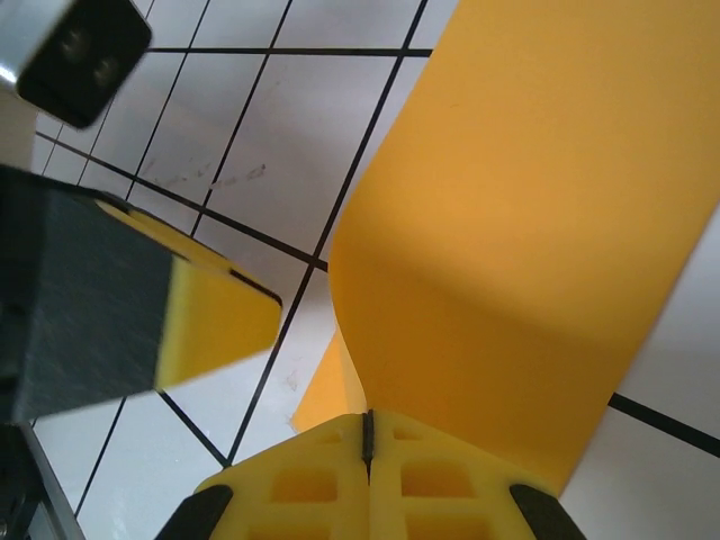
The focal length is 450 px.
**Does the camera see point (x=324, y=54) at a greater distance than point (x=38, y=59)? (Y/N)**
Y

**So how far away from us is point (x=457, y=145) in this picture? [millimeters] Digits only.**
166

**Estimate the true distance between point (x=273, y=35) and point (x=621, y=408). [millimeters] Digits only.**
255

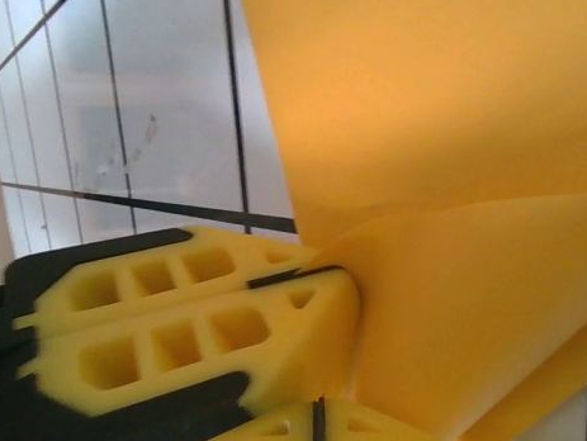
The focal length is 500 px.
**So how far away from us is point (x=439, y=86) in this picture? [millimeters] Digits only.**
90

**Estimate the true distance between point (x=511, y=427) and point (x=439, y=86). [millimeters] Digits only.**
62

